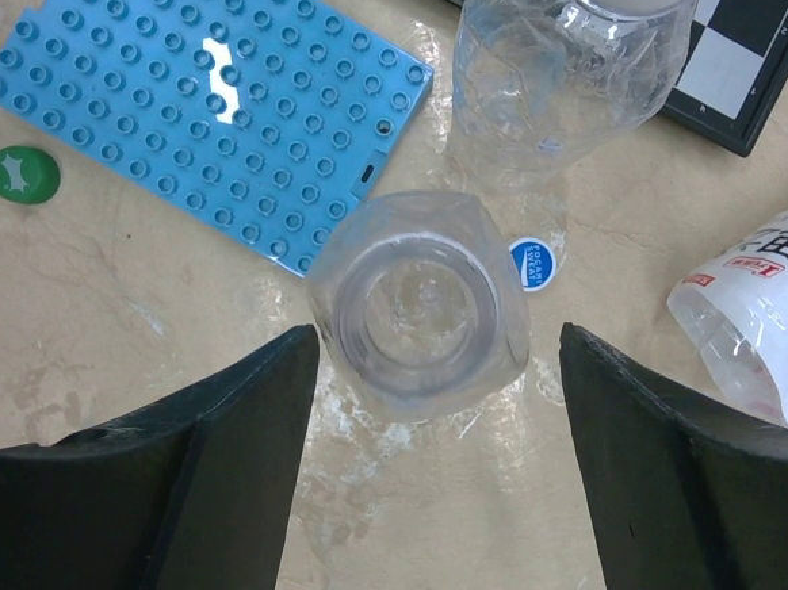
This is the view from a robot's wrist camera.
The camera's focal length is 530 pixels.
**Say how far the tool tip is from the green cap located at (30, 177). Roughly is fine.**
25 cm

